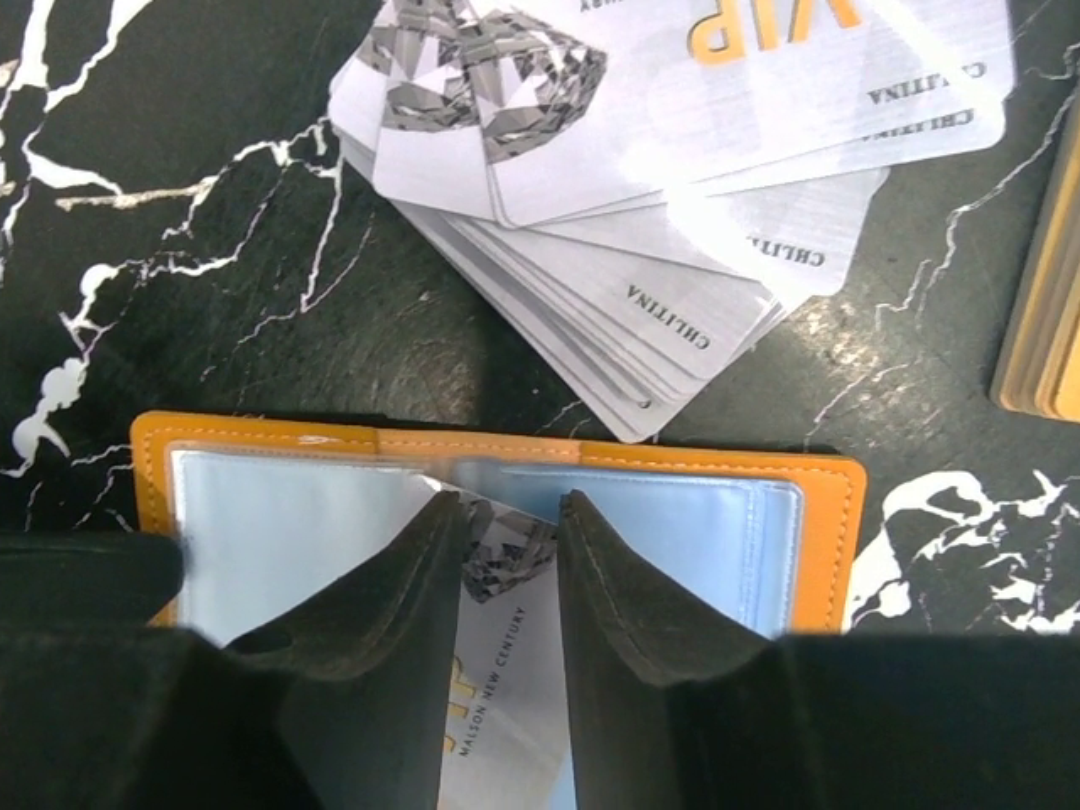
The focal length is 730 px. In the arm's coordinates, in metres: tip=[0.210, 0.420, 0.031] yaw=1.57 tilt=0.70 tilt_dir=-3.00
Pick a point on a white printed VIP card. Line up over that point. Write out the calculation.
White printed VIP card: pixel (647, 97)
Going straight down, the gripper lands at: (511, 491)
Gap right in the image: about 0.025 m
Gap up in the image: about 0.076 m
Image right, in the arm's axes = (cos(yaw), sin(yaw)) = (cos(1.57), sin(1.57)) = (0.001, 1.000)
Image up, in the arm's axes = (-sin(yaw), cos(yaw)) = (-1.000, 0.001)
Move = gap right * image right + gap up * image up = 0.025 * (0.001, 1.000) + 0.076 * (-1.000, 0.001) = (-0.076, 0.025) m
New position = tip + move = (0.210, 0.420) + (-0.076, 0.025) = (0.134, 0.445) m
Length of the move = sqrt((-0.076)^2 + 0.025^2) = 0.080 m
Lined up already (within 0.02 m)? 0.080 >= 0.02, so no
